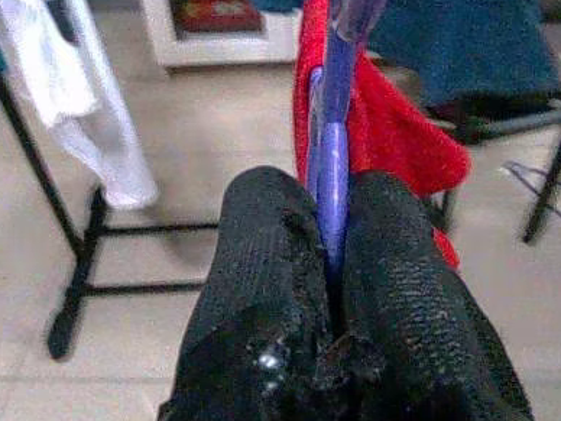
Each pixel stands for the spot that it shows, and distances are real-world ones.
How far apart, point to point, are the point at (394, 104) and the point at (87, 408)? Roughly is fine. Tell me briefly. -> Somewhere around 82 cm.
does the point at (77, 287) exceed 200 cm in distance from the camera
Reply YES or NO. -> NO
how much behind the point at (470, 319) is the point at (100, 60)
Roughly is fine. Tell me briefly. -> Roughly 56 cm.
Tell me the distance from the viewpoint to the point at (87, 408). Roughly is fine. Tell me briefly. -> It's roughly 85 cm from the lens.
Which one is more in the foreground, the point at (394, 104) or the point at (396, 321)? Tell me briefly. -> Looks like the point at (396, 321).
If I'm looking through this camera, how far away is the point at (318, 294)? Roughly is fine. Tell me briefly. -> About 7 cm.
